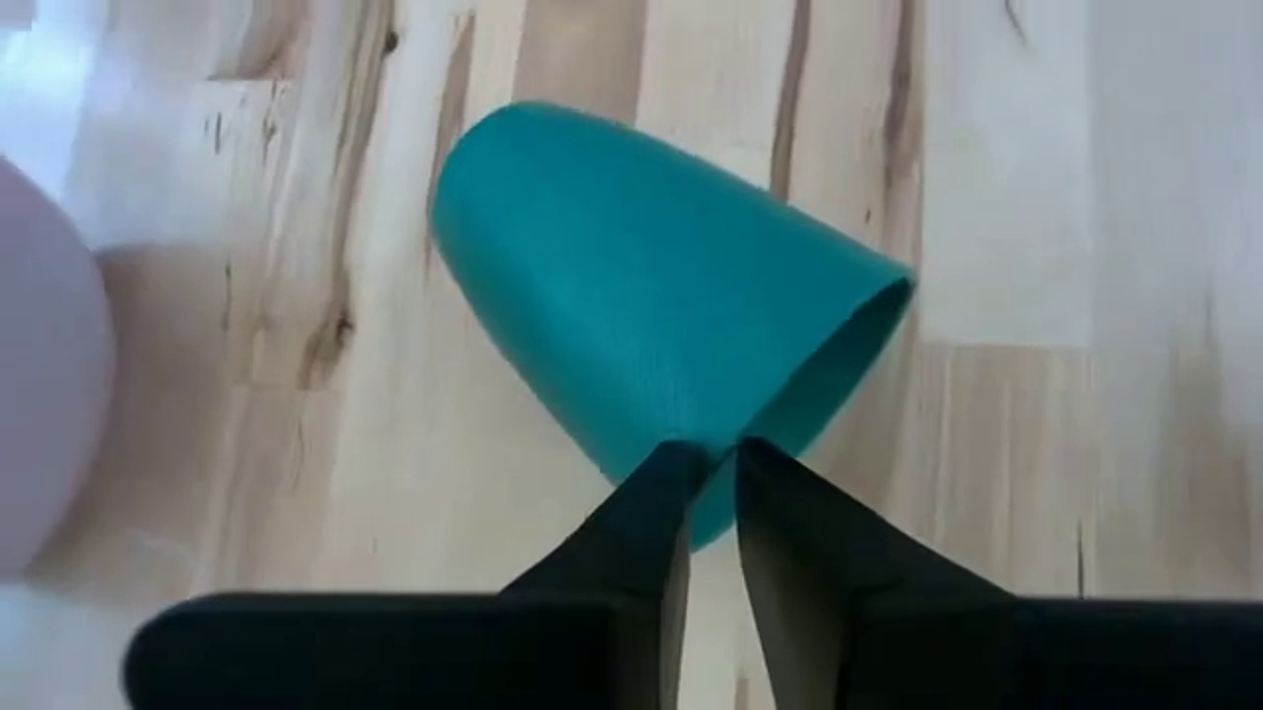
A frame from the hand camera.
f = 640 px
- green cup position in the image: (632,277)
